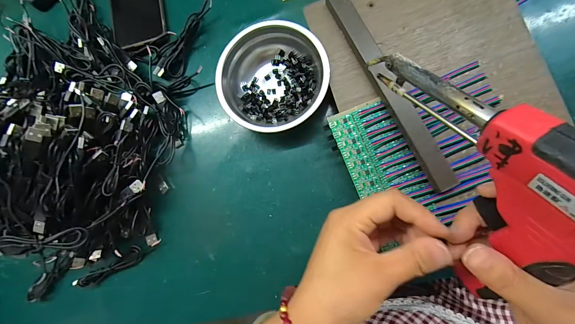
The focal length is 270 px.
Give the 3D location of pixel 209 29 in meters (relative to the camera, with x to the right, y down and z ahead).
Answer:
(-0.107, -0.180, 0.365)

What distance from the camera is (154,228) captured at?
0.344 meters

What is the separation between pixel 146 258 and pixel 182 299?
70 millimetres

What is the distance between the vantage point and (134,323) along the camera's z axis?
1.102ft

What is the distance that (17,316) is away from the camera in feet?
1.199

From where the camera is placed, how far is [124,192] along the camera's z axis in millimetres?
311

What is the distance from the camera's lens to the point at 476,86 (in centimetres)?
27.6

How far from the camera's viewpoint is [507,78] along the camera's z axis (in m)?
0.268

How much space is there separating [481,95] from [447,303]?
28.7 cm

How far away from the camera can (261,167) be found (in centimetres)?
33.5

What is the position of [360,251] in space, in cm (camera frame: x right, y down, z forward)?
(5.0, 6.1, 18.3)

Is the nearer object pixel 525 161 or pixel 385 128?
pixel 525 161

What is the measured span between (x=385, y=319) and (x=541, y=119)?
0.290 meters

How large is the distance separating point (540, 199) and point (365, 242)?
98 mm

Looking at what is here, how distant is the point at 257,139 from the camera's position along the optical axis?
0.340 m

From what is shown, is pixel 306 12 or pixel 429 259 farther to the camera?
pixel 306 12

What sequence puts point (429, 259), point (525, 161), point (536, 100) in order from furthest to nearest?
1. point (536, 100)
2. point (429, 259)
3. point (525, 161)

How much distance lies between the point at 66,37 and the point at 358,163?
444 millimetres

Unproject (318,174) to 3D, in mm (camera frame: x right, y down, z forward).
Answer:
(37, 16, 321)

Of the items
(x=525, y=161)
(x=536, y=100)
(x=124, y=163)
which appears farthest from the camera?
(x=124, y=163)

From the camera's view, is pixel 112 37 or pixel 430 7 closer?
pixel 430 7

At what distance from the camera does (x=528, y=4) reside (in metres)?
0.303

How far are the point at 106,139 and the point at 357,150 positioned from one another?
0.980 feet
